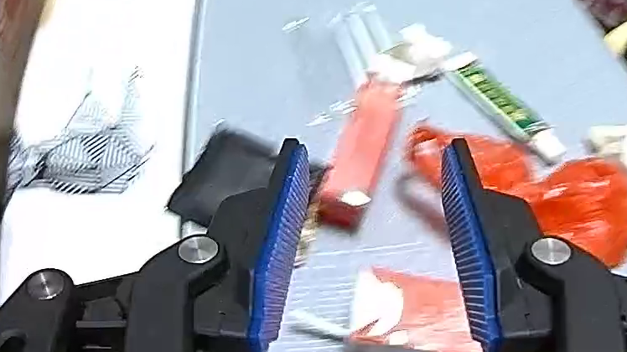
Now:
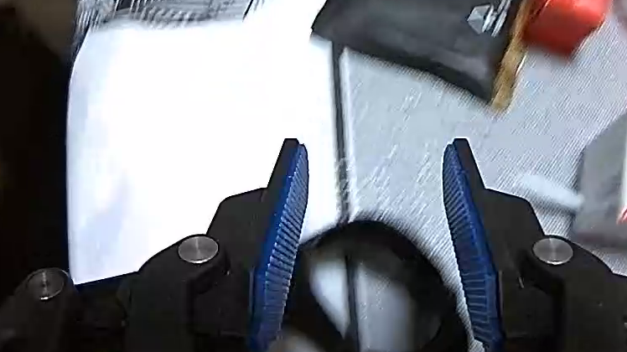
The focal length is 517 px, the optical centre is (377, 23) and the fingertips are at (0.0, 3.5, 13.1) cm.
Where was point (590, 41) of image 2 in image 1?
[369, 219]
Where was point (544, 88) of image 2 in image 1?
[331, 252]
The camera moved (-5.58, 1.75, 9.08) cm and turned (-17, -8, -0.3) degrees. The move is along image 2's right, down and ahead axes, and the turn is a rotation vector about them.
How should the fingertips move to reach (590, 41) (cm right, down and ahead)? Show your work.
Same point in image 1: (369, 219)
Lens distortion: too large to triangulate
Depth by eye ≈ 21.5 cm
Right of the camera ≈ 9.4 cm
Down from the camera ≈ 0.8 cm
From the fingertips = (right, down, depth) - fingertips = (9.4, 0.8, 21.5) - (0.0, 3.5, 13.1) = (9.4, -2.7, 8.4) cm
If I closed now, would that point be between the fingertips? no
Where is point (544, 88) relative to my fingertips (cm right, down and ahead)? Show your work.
Same point in image 1: (331, 252)
Lens distortion: too large to triangulate
Depth by eye ≈ 20.3 cm
Right of the camera ≈ 6.8 cm
Down from the camera ≈ 2.7 cm
From the fingertips = (right, down, depth) - fingertips = (6.8, 2.7, 20.3) - (0.0, 3.5, 13.1) = (6.8, -0.8, 7.2) cm
If I closed now, would that point be between the fingertips? no
